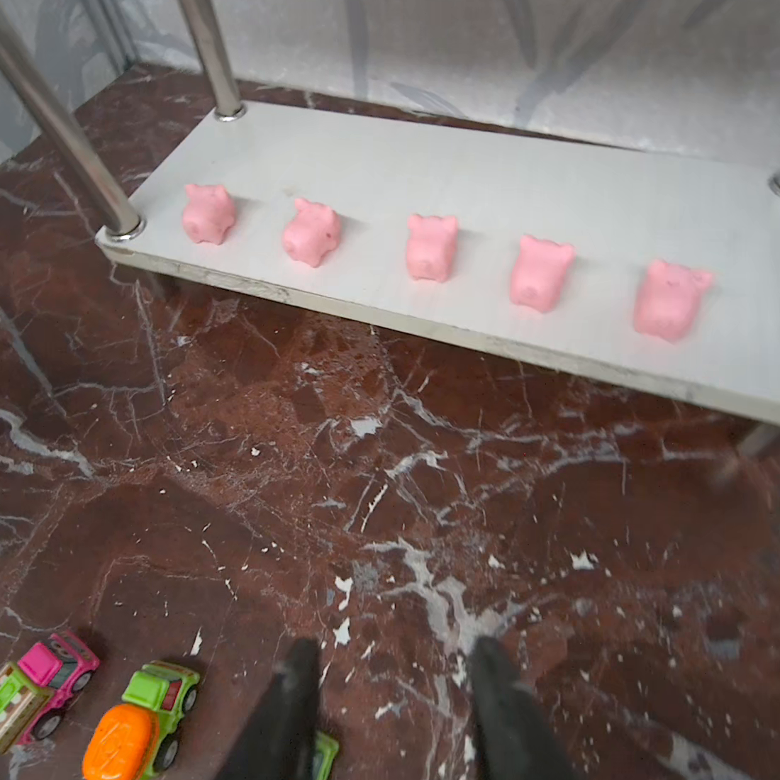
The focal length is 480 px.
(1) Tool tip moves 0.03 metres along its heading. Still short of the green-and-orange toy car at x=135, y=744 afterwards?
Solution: Yes
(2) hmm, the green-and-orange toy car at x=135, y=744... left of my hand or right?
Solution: Left
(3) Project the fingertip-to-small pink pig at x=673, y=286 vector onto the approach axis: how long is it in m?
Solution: Approx. 0.196 metres
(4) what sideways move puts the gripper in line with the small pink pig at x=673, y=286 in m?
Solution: Right by 0.160 metres
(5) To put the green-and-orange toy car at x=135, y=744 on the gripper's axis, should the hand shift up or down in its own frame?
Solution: Down
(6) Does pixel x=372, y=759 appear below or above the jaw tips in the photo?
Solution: Below
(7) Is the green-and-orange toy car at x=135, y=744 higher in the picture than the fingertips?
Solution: No
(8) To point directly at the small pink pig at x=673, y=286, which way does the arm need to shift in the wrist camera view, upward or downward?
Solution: Up
